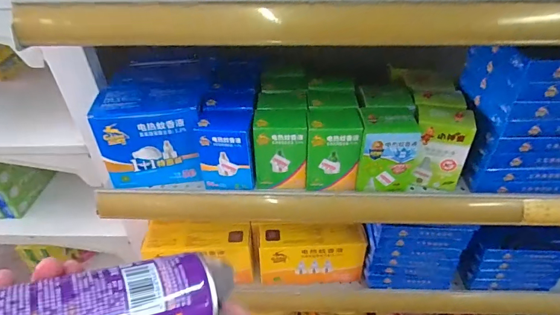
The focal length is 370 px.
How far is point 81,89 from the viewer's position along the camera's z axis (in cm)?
55.5

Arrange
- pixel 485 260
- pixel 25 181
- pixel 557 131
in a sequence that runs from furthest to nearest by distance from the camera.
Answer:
1. pixel 25 181
2. pixel 485 260
3. pixel 557 131

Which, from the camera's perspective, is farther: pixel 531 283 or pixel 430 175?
pixel 531 283

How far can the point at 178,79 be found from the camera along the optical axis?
53.8 cm

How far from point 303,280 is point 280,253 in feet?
0.281

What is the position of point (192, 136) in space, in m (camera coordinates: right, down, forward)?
(-0.110, -0.026, 0.467)

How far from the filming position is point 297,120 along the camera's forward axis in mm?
461

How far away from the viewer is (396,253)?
59.0 cm

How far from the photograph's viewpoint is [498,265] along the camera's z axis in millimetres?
602

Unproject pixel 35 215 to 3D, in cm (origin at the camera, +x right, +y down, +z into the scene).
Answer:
(-58.3, 13.9, 89.0)

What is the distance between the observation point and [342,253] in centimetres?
62.5

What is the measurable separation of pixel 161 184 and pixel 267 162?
15.7 cm

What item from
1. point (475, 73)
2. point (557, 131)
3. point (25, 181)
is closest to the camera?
point (557, 131)

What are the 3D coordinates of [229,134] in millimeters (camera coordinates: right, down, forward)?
(-61, -28, 452)

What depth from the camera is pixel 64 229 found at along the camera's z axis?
922mm

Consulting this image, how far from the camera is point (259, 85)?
1.749ft

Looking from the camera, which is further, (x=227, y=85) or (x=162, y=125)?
(x=227, y=85)

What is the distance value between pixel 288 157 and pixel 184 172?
0.150 meters

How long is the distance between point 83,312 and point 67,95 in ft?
1.432

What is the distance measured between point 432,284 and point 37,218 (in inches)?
34.78

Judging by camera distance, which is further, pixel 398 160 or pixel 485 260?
pixel 485 260

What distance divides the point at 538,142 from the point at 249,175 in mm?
350

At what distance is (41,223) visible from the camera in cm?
89.0
